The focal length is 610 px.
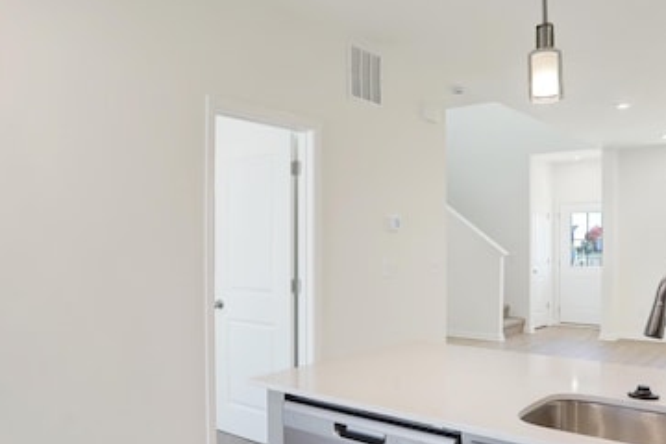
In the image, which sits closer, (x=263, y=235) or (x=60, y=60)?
(x=60, y=60)

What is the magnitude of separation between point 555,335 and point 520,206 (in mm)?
1906

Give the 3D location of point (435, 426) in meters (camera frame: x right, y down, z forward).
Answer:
(0.26, 0.52, 1.53)

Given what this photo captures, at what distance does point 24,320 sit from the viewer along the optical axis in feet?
7.64

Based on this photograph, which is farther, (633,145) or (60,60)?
(633,145)

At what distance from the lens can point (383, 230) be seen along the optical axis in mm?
4114

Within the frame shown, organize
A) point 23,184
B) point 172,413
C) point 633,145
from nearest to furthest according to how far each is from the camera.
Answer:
point 23,184 → point 172,413 → point 633,145

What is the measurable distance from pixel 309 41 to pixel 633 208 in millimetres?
6231

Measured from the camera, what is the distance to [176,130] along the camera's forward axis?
288 cm

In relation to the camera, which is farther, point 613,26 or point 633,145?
point 633,145

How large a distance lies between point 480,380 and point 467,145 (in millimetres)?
7928

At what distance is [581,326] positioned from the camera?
929cm

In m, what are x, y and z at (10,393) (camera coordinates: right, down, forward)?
(-1.23, 0.65, 2.27)

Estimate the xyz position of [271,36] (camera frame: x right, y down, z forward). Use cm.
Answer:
(-34, -99, 338)

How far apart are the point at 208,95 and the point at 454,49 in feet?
6.14

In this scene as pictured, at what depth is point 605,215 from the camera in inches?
326

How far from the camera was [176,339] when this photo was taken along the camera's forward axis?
285 centimetres

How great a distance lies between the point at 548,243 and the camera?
9623mm

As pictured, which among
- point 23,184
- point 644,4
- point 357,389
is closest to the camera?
point 357,389

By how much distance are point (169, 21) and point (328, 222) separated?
4.69 feet

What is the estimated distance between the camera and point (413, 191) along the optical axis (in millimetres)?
4400

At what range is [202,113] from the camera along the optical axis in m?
2.99

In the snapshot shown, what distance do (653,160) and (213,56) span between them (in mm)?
6952
